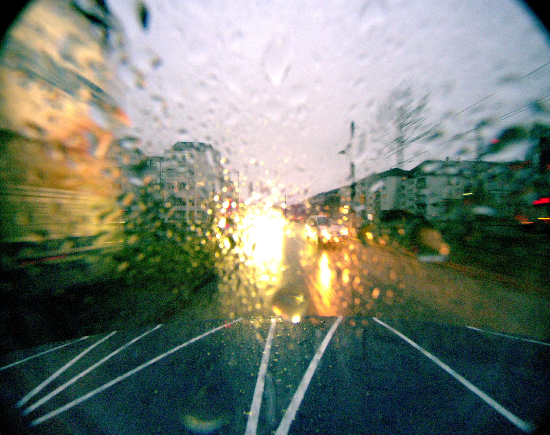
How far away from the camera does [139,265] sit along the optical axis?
5.83m

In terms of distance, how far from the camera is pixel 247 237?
16938 mm

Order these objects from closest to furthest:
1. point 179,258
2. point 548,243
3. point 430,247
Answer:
point 548,243, point 179,258, point 430,247

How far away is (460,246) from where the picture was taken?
9.35 m

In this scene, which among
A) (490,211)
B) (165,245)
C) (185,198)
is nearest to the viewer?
(165,245)

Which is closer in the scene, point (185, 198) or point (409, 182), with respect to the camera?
point (185, 198)

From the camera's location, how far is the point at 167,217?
48.9 meters

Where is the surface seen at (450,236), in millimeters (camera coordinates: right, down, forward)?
(12350, 1222, 13648)

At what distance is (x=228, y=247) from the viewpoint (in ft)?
32.1

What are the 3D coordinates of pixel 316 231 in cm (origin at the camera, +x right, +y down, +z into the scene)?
(237, 71, 1128)

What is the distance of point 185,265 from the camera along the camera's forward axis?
6012 millimetres

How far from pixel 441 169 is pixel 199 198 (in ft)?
231

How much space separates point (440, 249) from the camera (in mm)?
8551

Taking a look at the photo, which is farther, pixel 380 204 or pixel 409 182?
pixel 380 204

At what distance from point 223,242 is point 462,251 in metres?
11.4

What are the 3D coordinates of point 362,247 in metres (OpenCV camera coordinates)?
(4.57, 1.46, 10.26)

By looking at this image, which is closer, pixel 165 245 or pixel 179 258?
pixel 179 258

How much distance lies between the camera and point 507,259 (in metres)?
2.05

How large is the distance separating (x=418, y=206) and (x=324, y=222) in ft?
212

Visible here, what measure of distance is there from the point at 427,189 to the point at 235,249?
6770 cm

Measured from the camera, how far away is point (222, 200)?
56138 millimetres

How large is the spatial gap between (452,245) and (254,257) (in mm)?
10077

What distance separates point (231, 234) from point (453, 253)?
624 inches
